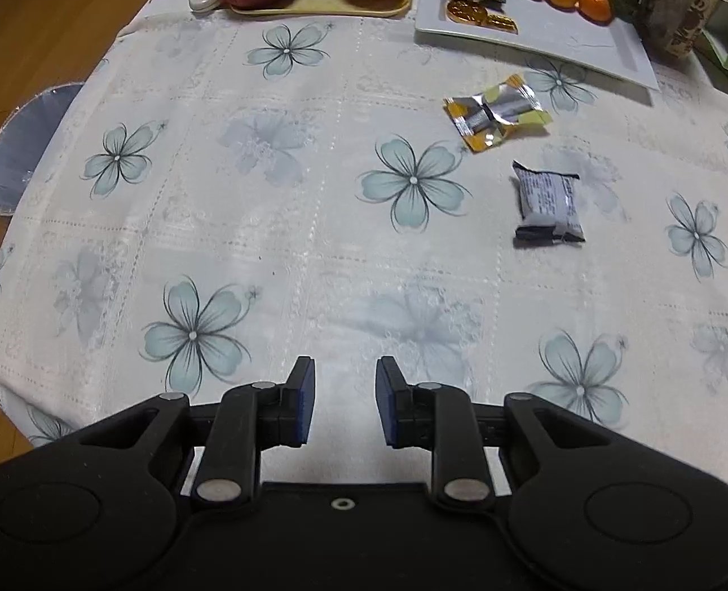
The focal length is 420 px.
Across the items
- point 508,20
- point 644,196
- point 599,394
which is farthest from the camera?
point 508,20

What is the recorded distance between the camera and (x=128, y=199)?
0.291m

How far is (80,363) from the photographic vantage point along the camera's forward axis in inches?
9.93

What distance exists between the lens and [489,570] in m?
0.046

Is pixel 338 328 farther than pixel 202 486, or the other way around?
pixel 338 328

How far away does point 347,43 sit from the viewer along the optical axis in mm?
333

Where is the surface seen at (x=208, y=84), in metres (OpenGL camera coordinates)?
(-0.139, 0.188, -0.325)

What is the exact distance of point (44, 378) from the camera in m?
0.248

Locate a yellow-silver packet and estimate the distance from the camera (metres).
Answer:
[496, 113], 0.287 metres

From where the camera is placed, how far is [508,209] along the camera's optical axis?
28.0 cm

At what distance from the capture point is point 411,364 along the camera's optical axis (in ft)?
0.823

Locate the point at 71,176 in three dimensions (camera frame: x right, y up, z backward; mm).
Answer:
(-263, 104, -302)

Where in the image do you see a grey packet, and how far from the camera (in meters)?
[547, 203], 0.256 meters

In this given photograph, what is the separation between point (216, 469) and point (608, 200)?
321 millimetres

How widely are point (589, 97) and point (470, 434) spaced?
362 mm

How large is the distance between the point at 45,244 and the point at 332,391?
0.273 metres

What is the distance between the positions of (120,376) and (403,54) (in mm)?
345

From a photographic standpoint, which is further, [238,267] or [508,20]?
[508,20]

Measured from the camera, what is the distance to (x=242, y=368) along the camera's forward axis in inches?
9.91
